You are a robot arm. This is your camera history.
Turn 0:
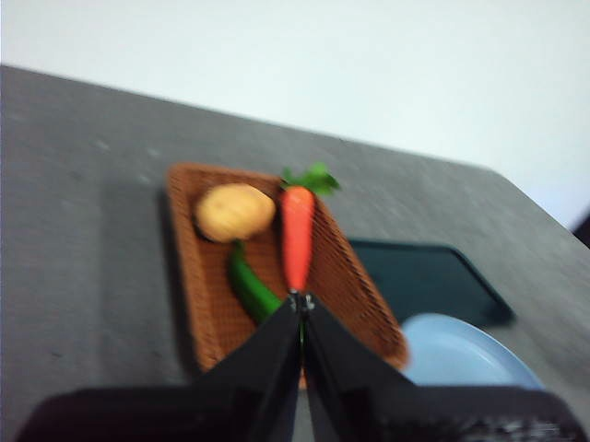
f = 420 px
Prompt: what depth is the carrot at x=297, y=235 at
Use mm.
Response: approximately 479 mm

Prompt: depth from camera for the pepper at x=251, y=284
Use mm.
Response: approximately 406 mm

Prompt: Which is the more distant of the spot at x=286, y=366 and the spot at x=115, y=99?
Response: the spot at x=115, y=99

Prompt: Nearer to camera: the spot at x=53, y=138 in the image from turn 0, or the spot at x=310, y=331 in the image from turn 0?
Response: the spot at x=310, y=331 in the image from turn 0

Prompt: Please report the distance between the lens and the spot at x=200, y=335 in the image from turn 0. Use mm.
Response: approximately 307 mm

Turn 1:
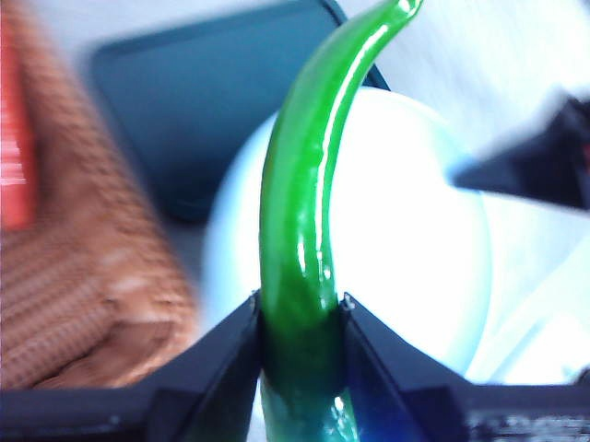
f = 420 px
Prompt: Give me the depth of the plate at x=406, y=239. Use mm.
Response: approximately 257 mm

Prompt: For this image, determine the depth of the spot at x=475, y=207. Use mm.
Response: approximately 303 mm

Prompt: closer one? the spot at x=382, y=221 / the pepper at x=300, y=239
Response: the pepper at x=300, y=239

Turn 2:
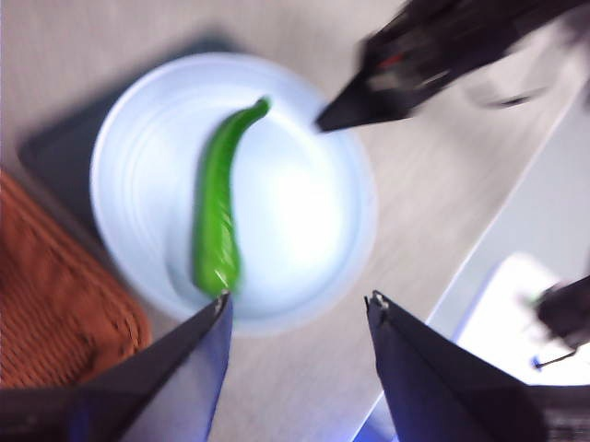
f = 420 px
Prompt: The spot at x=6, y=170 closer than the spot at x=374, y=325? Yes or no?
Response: no

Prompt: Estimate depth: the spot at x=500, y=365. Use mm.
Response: approximately 432 mm

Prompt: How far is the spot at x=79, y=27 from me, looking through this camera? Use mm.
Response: approximately 482 mm

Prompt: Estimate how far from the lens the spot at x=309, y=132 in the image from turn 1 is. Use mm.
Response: approximately 115 mm

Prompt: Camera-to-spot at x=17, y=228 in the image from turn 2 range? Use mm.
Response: approximately 325 mm

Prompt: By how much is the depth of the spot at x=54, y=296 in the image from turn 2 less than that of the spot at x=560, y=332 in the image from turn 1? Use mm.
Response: 119 mm

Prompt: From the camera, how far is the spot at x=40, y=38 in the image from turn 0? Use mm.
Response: approximately 614 mm

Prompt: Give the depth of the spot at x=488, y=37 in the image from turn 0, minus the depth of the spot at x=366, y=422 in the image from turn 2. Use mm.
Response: 505 mm

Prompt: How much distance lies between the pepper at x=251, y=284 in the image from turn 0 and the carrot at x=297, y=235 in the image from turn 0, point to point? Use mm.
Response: approximately 97 mm

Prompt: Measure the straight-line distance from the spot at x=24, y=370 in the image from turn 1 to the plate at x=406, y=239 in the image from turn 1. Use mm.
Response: approximately 245 mm

